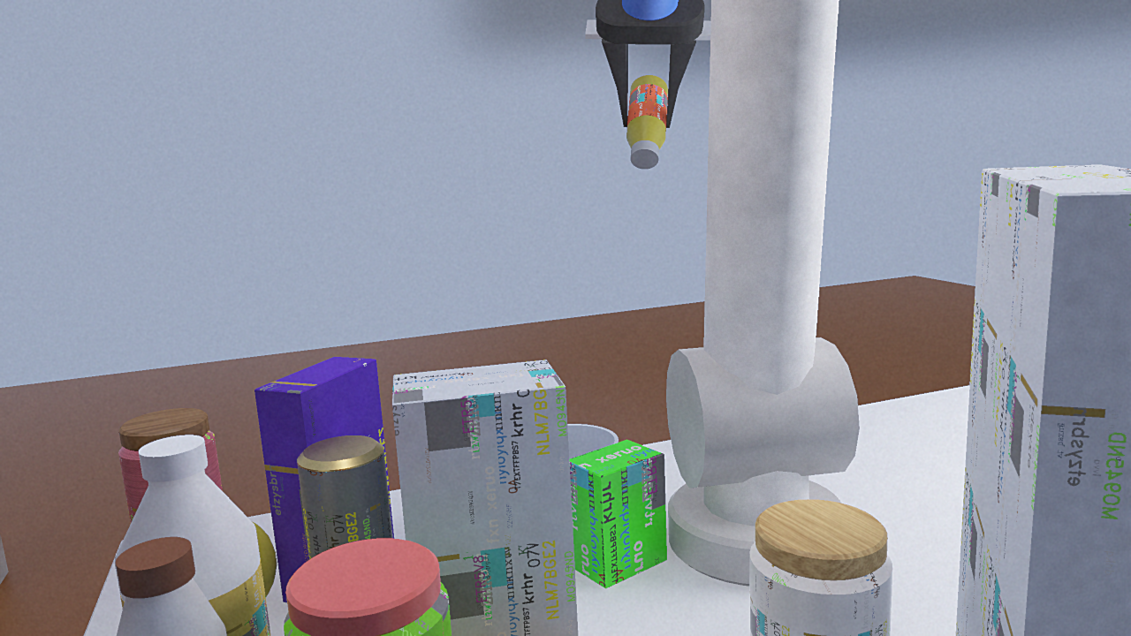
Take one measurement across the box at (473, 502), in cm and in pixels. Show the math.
True span ~ 10.2 cm
Opposite edges: (402, 506), (571, 497)
Span in the image = sqrt((571 - 402)**2 + (506 - 497)**2) = 169 px
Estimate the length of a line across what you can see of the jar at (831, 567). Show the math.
True span ~ 7.5 cm
Opposite edges: (750, 567), (891, 567)
Span in the image = 891 - 750 = 141 px
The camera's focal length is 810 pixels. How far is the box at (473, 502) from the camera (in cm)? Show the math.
Distance = focal length * true span / span in the image = 810 * 10.2 / 169 = 48.9 cm
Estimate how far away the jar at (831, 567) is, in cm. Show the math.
Distance = focal length * true span / span in the image = 810 * 7.5 / 141 = 43.1 cm
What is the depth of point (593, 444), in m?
0.683
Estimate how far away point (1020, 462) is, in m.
0.306
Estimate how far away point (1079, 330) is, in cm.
26.3
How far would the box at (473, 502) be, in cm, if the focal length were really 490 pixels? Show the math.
Distance = focal length * true span / span in the image = 490 * 10.2 / 169 = 29.6 cm
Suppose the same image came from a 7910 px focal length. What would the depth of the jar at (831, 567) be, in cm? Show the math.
Distance = focal length * true span / span in the image = 7910 * 7.5 / 141 = 420.7 cm
